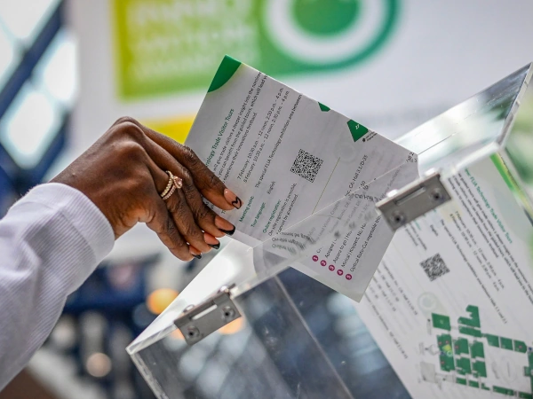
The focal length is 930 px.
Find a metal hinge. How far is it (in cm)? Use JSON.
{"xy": [413, 200], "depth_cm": 79.3}
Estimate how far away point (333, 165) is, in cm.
86.5
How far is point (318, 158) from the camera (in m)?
0.87
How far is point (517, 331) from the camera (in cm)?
82.3
